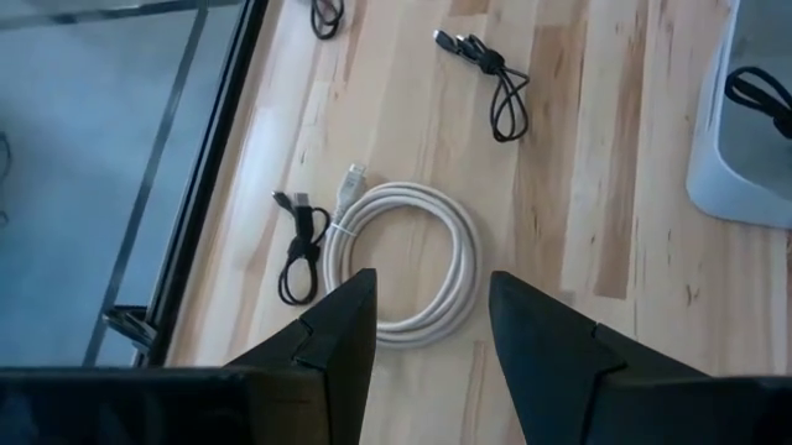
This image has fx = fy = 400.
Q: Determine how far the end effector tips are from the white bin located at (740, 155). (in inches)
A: 11.5 inches
